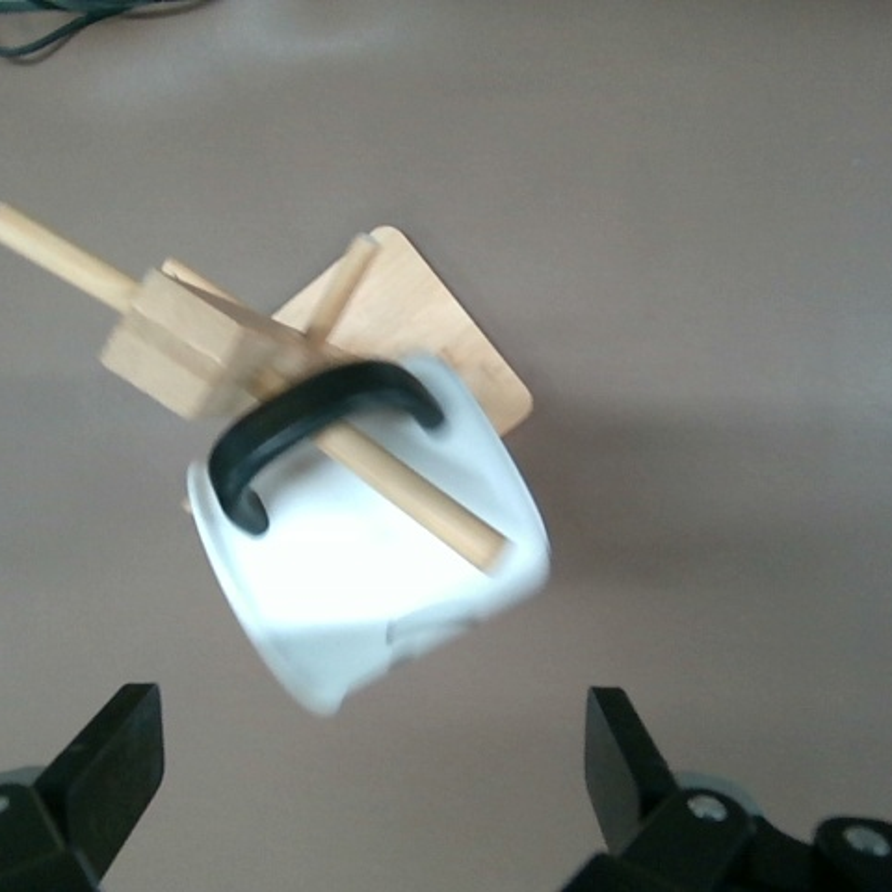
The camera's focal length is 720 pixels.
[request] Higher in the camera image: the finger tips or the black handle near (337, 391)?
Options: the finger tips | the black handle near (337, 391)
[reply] the black handle near (337, 391)
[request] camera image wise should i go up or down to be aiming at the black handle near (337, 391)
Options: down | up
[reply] up
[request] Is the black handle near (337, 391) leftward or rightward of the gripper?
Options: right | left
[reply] left
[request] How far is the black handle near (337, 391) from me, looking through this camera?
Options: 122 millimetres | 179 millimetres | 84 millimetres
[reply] 179 millimetres
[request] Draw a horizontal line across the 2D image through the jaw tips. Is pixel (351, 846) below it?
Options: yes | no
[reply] yes
